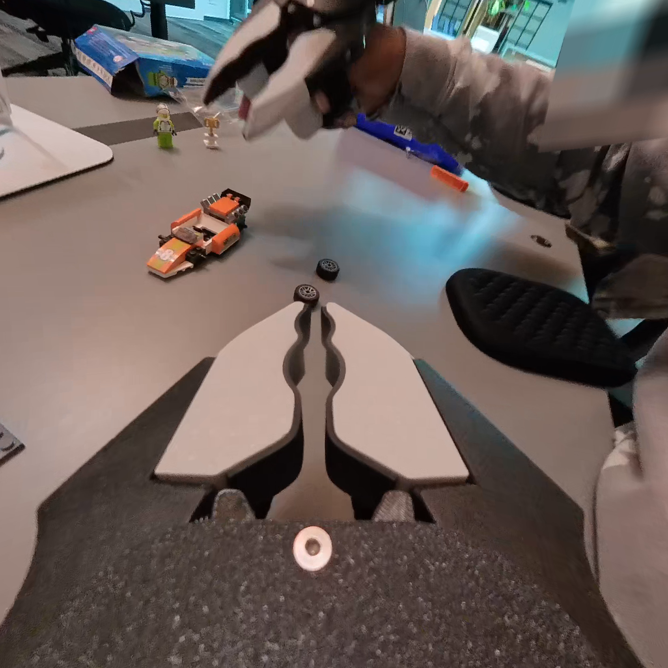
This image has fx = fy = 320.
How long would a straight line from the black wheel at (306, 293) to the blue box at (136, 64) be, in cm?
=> 45.2 centimetres
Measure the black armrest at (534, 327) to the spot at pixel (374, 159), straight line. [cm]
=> 41.5 centimetres
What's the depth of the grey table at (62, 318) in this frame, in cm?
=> 19.1 centimetres
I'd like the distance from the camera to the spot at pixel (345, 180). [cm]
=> 46.2 centimetres
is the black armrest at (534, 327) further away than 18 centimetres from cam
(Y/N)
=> Y
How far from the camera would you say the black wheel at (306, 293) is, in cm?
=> 26.0 centimetres
